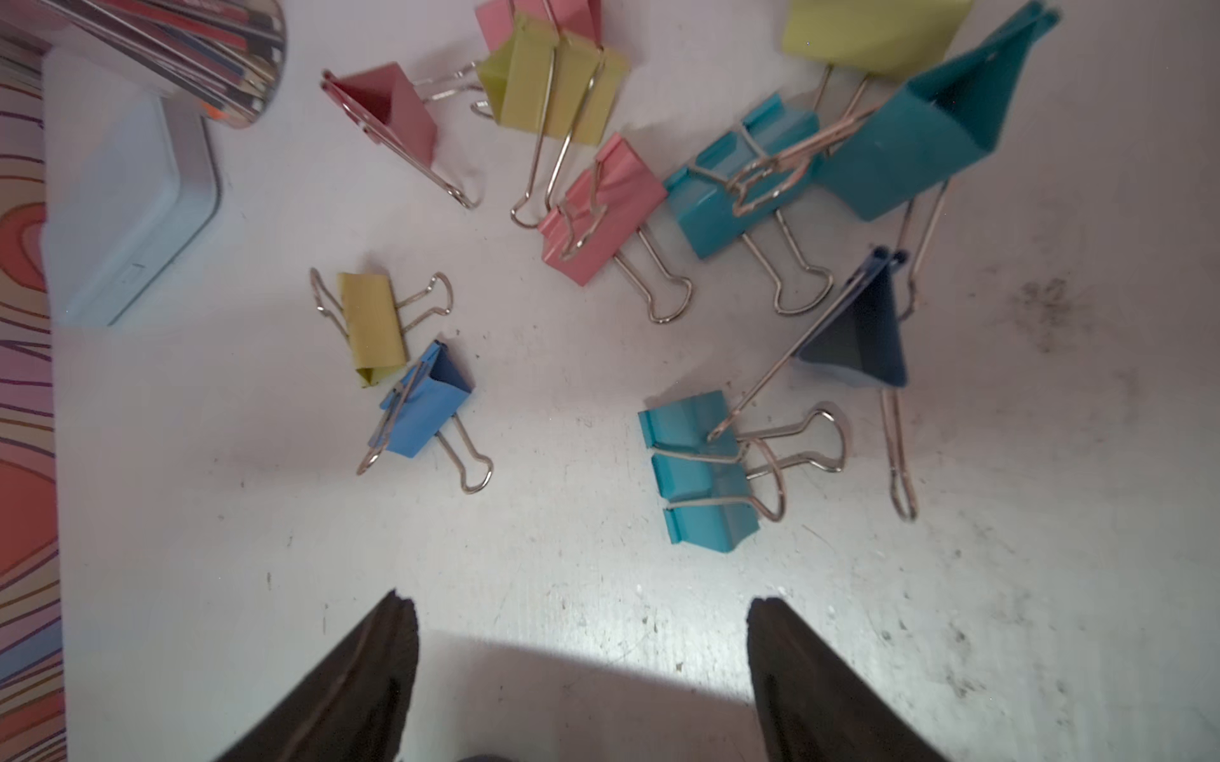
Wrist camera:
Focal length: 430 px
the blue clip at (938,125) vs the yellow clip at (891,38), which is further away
the yellow clip
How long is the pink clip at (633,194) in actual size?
approx. 5.2 centimetres
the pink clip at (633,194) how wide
approx. 2.9 centimetres
